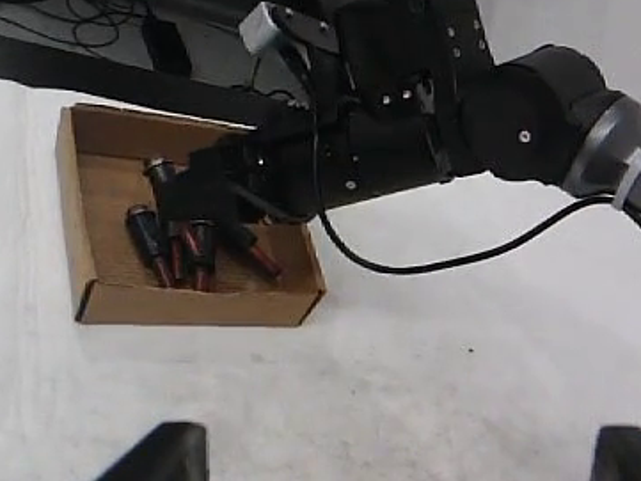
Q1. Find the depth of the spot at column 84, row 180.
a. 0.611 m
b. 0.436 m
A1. a.

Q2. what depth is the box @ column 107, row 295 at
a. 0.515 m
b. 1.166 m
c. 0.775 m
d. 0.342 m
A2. a.

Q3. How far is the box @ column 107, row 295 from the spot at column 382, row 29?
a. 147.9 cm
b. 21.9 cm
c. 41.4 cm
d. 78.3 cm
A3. b.

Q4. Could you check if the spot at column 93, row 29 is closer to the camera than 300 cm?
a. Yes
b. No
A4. a.

